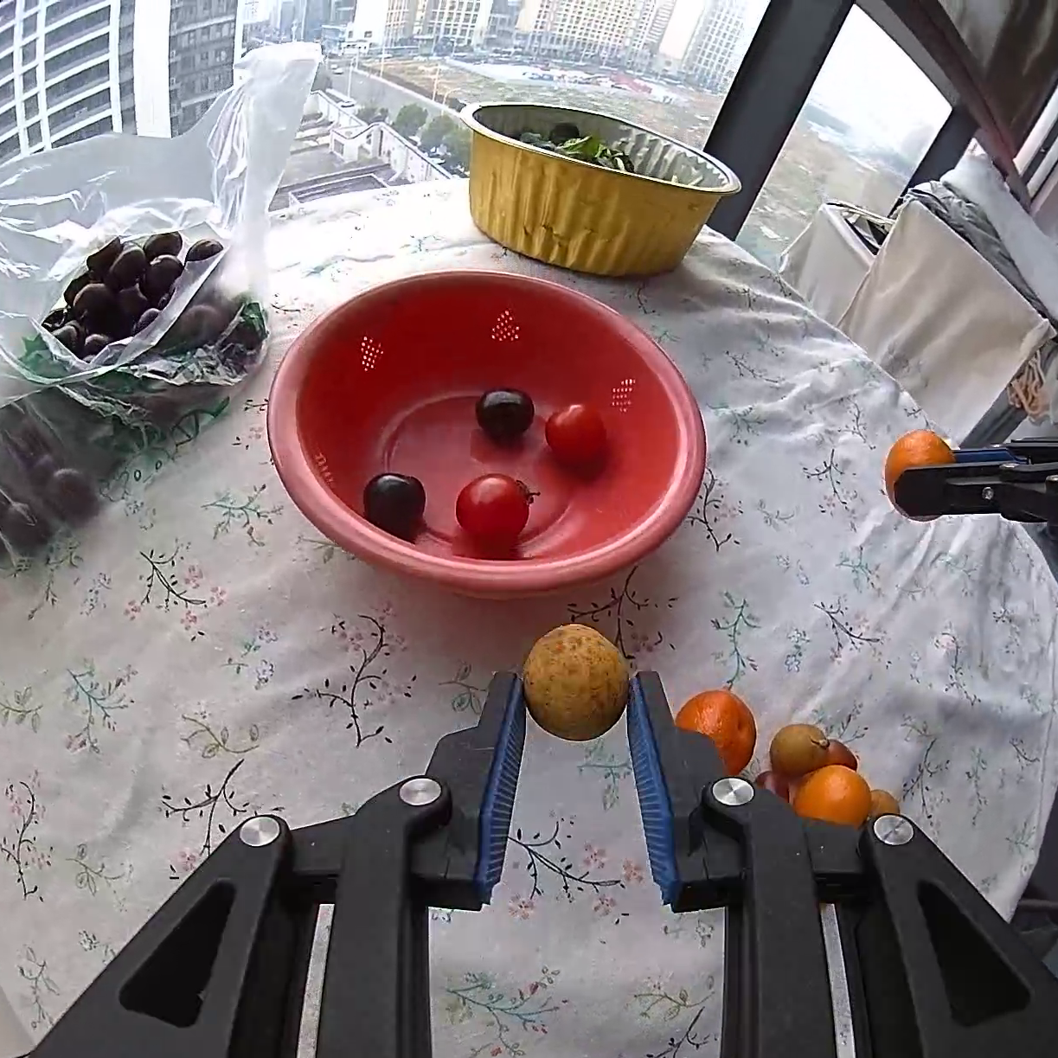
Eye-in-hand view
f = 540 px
Query: The dark cherry at pixel <396, 497> is how far from the camera?
Result: approximately 226 millimeters
Query: is the cherry tomato at pixel <579, 439> over 20 millimeters wide
Reply YES or NO.
Result: YES
Query: I'd like to know the width of the small tan fruit at pixel <573, 670>.
Result: approximately 23 millimeters
Query: For the small tan fruit at pixel <573, 670> and the cherry tomato at pixel <579, 439>, which is farther from the camera?
Result: the cherry tomato
Query: how far the small tan fruit at pixel <573, 670> from the red colander bowl at pixel <381, 384>
Result: approximately 214 millimeters
